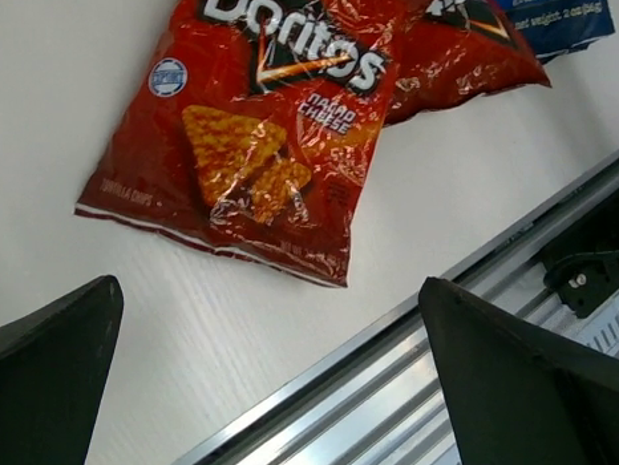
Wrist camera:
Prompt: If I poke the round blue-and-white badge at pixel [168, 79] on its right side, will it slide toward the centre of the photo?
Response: no

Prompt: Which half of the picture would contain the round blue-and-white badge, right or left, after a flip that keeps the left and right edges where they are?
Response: left

